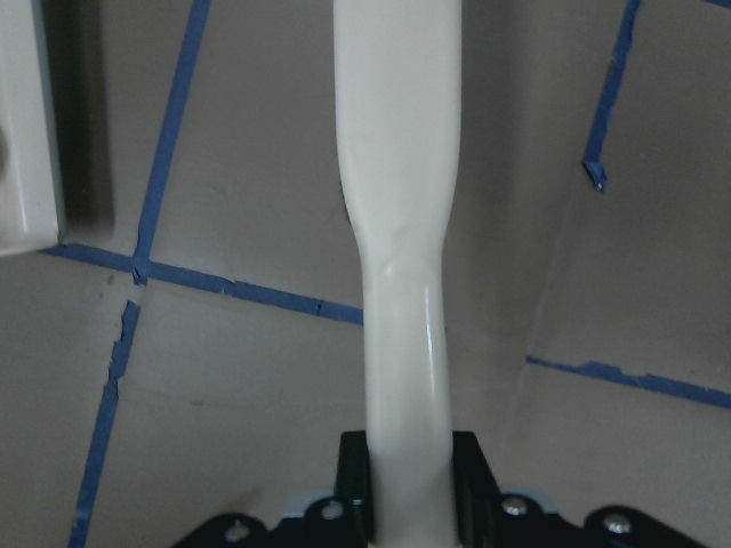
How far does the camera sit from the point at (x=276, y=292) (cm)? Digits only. 31.8
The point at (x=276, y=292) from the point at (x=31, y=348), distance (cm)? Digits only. 14.9
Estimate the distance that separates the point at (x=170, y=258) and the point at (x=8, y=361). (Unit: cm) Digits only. 11.5
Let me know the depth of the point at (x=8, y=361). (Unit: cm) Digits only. 31.4
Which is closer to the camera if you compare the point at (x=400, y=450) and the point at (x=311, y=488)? point at (x=400, y=450)
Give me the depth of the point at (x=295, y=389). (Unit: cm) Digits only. 32.2
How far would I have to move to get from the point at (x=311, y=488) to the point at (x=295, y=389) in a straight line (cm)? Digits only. 6.2
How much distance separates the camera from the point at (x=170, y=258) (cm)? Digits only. 31.4
